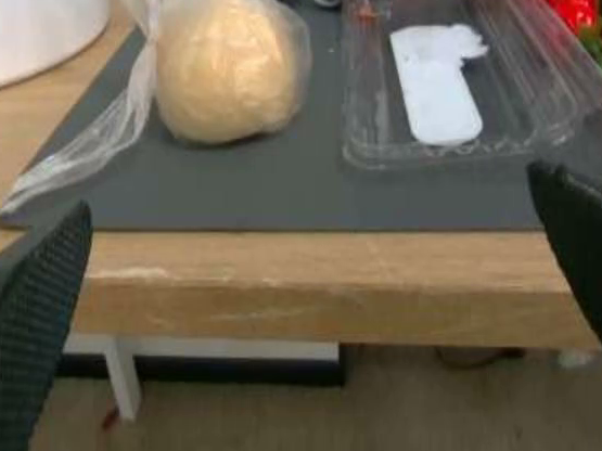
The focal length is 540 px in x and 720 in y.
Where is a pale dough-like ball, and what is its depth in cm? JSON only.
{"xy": [228, 53], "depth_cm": 26.5}
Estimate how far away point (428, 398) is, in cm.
110.3
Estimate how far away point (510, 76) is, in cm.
28.7
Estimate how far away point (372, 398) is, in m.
1.117
